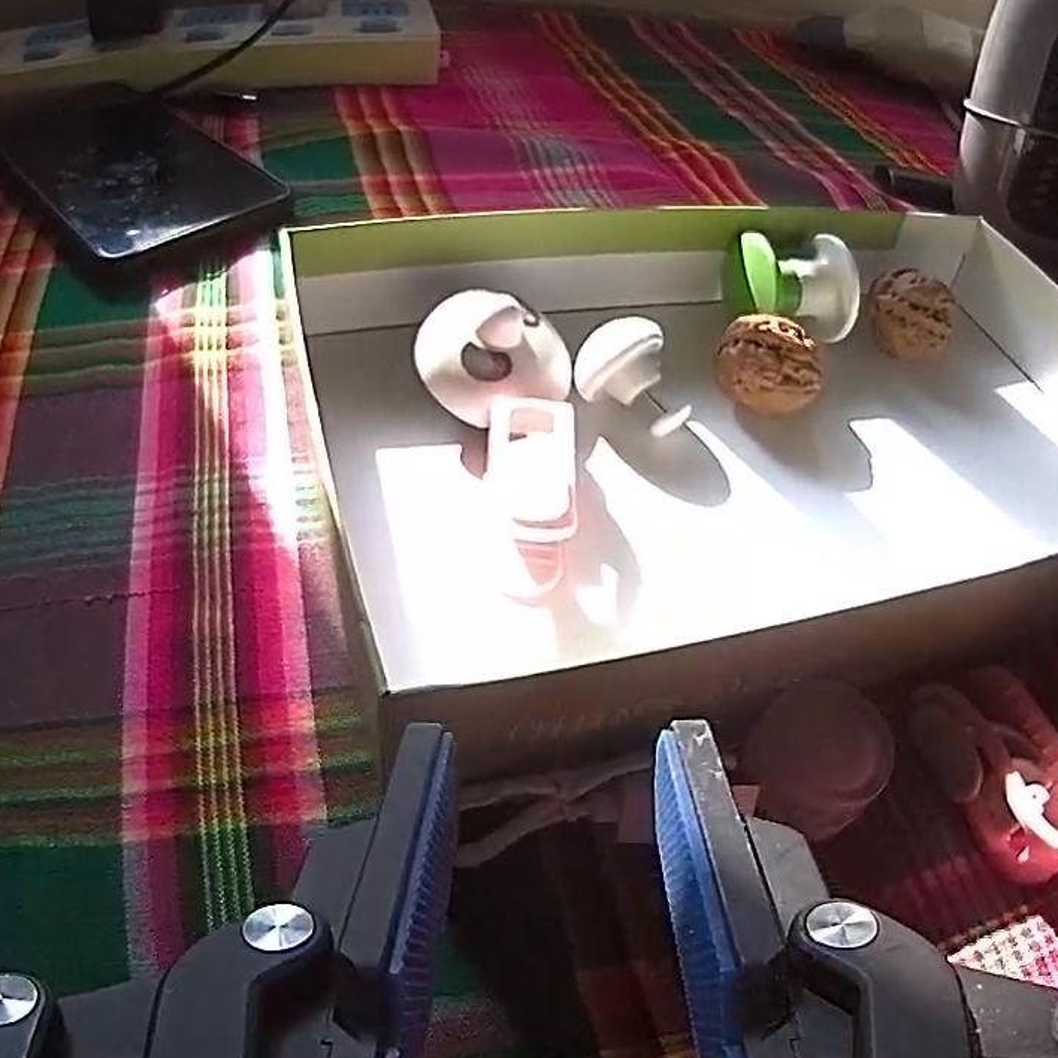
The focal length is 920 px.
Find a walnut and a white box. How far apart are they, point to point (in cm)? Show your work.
Walnut: pixel (765, 366), depth ~ 23.7 cm
White box: pixel (957, 501), depth ~ 23.9 cm
Offset across the image ~ 6.6 cm
Depth offset = 23.9 - 23.7 = 0.2 cm
Distance = sqrt(offset across the image**2 + depth offset**2) = sqrt(6.6**2 + 0.2**2) = 6.6 cm
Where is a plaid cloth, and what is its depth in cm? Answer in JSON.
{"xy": [27, 703], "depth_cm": 16.3}
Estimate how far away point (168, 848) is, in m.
0.15
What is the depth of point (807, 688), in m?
0.17
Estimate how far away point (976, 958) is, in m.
0.15
